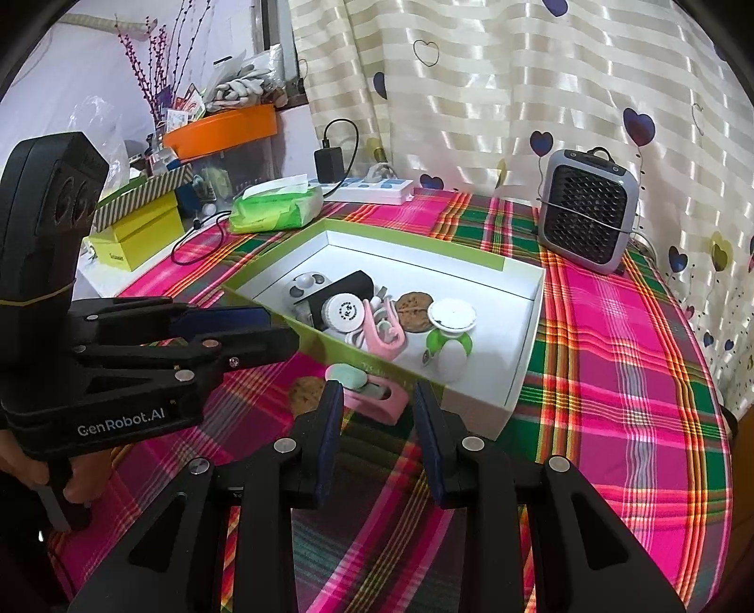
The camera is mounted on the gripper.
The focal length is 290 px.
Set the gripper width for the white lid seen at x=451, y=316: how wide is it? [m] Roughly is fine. 0.03
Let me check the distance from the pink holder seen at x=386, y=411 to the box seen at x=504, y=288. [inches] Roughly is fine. 6
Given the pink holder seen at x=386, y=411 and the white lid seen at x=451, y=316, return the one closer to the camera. pink holder
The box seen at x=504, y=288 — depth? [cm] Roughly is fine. 24
